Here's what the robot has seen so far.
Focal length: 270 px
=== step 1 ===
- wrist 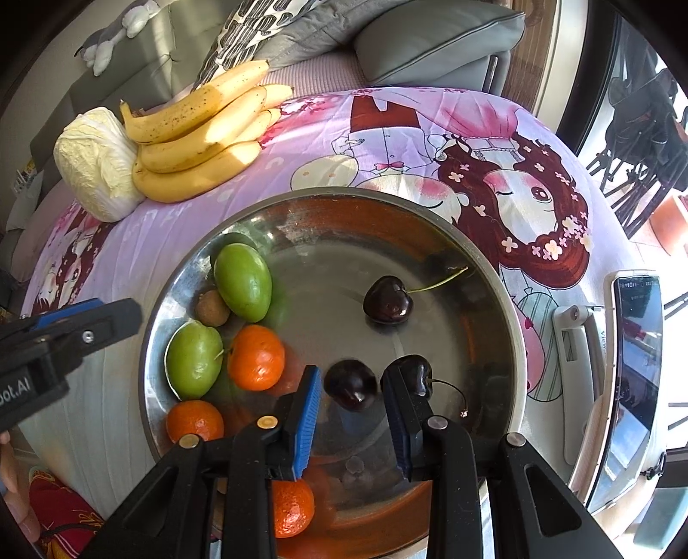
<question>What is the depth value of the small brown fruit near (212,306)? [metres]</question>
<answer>0.160</answer>
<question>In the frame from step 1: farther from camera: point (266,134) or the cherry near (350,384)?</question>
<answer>point (266,134)</answer>
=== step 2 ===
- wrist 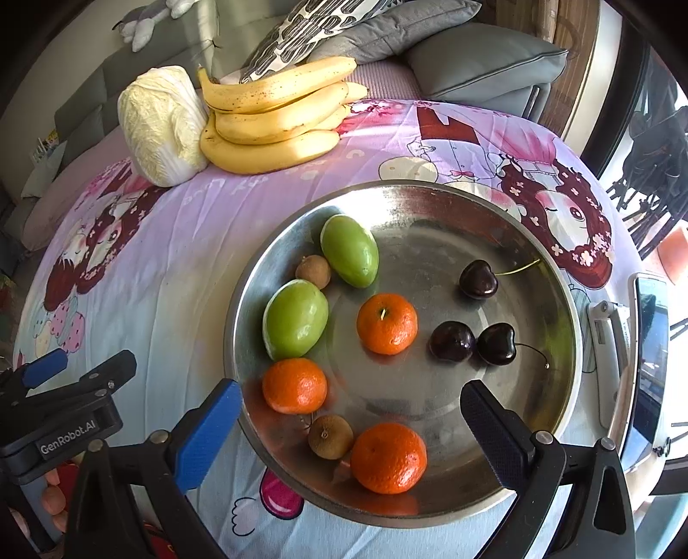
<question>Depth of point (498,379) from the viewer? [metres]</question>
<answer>0.152</answer>
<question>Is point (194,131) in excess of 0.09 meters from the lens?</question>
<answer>yes</answer>
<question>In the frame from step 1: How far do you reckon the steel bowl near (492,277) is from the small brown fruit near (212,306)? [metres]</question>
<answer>0.173</answer>
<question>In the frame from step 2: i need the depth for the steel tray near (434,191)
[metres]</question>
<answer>0.189</answer>
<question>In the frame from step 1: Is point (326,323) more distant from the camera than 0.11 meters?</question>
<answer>yes</answer>
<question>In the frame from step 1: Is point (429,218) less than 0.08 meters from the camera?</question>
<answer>no</answer>
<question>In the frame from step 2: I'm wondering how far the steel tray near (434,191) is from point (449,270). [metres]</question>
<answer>0.063</answer>
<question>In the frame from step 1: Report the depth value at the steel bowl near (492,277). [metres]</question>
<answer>0.129</answer>
